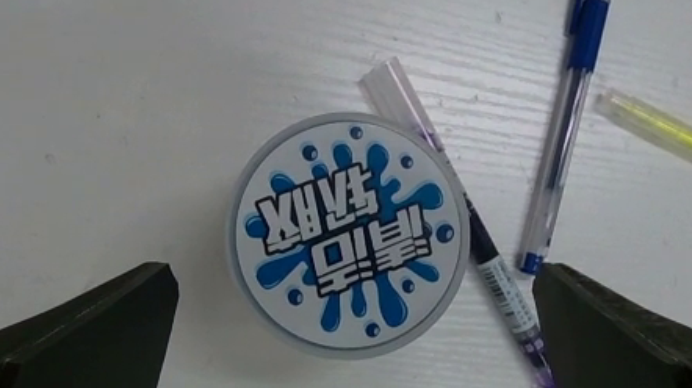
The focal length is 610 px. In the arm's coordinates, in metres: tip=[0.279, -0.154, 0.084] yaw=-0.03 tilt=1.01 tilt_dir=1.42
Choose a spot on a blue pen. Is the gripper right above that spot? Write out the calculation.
Blue pen: at (589, 11)
Where the gripper would land: (350, 276)
Offset right in the picture ≈ 0.104 m
Offset up in the picture ≈ 0.103 m
Picture right, in the arm's axes = (cos(yaw), sin(yaw)) = (cos(-0.03), sin(-0.03)) = (1.000, -0.030)
Picture up, in the arm's axes = (-sin(yaw), cos(yaw)) = (0.030, 1.000)
Move = offset right * picture right + offset up * picture up = 0.104 * (1.000, -0.030) + 0.103 * (0.030, 1.000) = (0.107, 0.100) m
New position = tip + move = (0.279, -0.154) + (0.107, 0.100) = (0.386, -0.054) m
Distance to move = sqrt(0.107^2 + 0.100^2) = 0.146 m
Lined up (within 0.02 m)? 0.146 >= 0.02, so no
